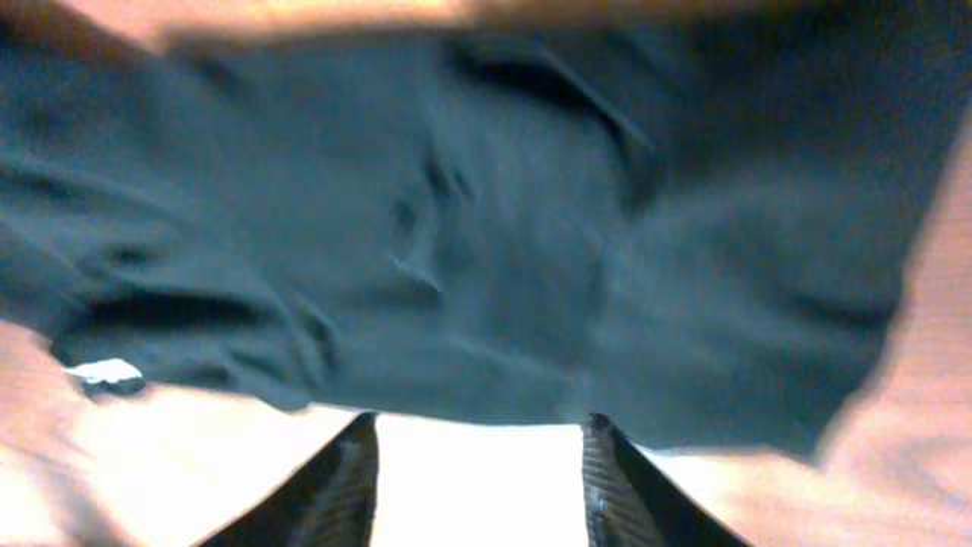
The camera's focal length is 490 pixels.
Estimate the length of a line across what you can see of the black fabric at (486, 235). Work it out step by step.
Real span ≈ 18.0 cm
Endpoints: (486, 35), (486, 423)
Apparent span = 423 − 35 = 388 px
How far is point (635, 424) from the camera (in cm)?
23.5
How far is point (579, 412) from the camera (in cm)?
24.0
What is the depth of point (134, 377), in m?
0.270
